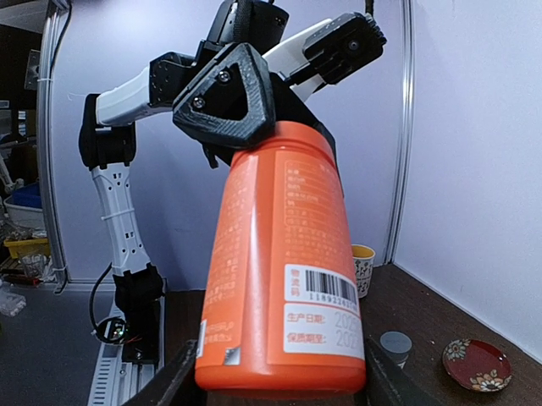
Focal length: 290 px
Looking at this photo, what's the depth of pixel (407, 352)?
13.8 inches
Which is further into the scene, pixel (141, 250) or pixel (118, 107)?
pixel (141, 250)
Figure out the depth difference between pixel (416, 155) and the closer pixel (155, 126)
7.5 inches
From the camera, how far is pixel (268, 88)?
5.2 inches
How far does the camera sit from pixel (176, 248)?
28.1 inches
